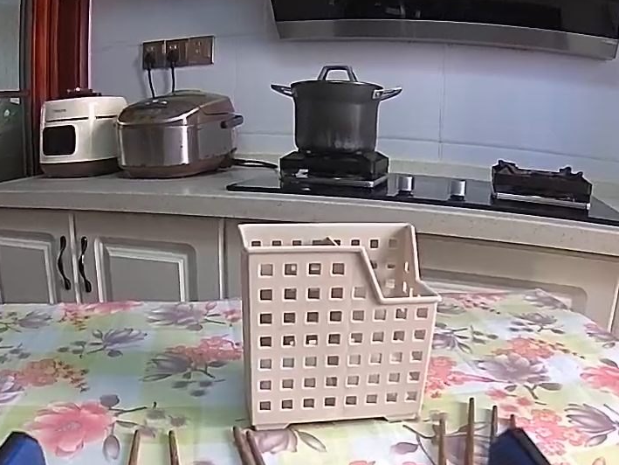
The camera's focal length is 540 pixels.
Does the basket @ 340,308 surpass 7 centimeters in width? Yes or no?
Yes.
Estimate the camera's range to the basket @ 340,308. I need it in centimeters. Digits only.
39.0
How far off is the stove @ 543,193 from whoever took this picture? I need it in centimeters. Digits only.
100.9
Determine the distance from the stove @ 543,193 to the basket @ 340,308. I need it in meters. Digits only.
0.835
